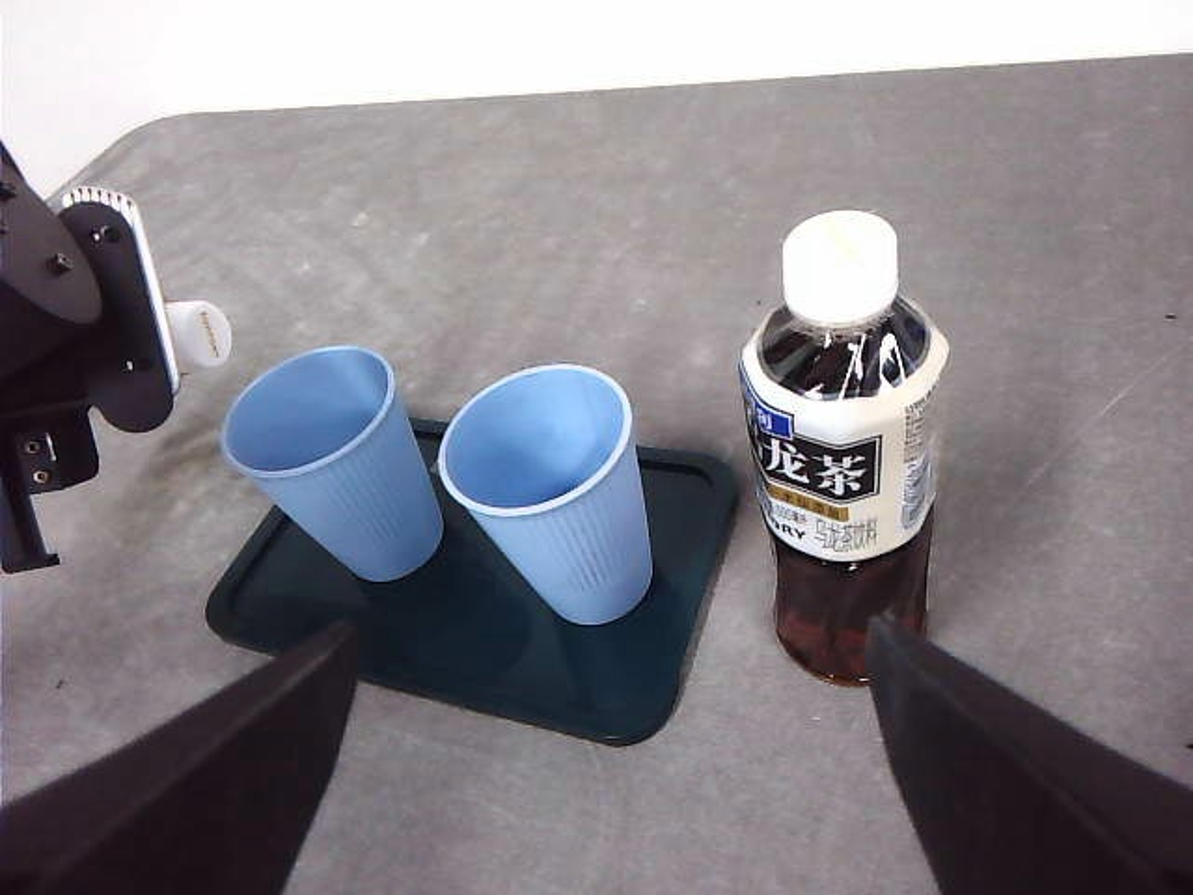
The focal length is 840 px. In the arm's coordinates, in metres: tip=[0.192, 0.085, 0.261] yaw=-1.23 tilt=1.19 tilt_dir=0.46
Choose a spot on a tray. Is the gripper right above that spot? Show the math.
Tray: pixel (653, 655)
Spot straight below the gripper: below the picture
Error right in the picture ≈ -0.045 m
Error up in the picture ≈ 0.139 m
Picture right, in the arm's axes = (cos(yaw), sin(yaw)) = (cos(-1.23), sin(-1.23)) = (0.334, -0.942)
Picture up, in the arm's axes = (-sin(yaw), cos(yaw)) = (0.942, 0.334)
Move = error right × picture right + error up × picture up = -0.045 × (0.334, -0.942) + 0.139 × (0.942, 0.334) = (0.116, 0.089) m
Target = tip + move = (0.192, 0.085) + (0.116, 0.089) = (0.308, 0.174) m
Distance to move = √(0.116² + 0.089²) = 0.146 m
Lined up (within 0.02 m)? 0.146 ≥ 0.02, so no
